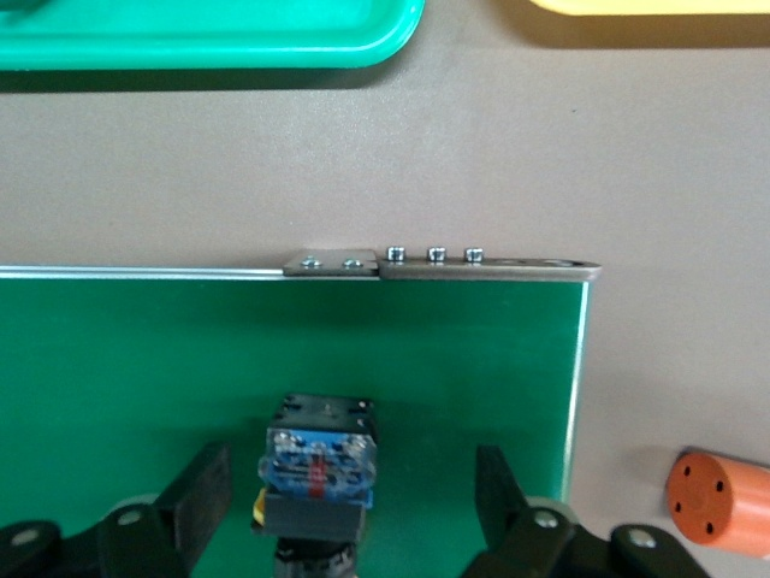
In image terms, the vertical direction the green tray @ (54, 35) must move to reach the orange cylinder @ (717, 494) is down.
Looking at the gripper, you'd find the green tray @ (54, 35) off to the left in this shot.
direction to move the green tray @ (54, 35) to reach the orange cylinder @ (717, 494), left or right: right
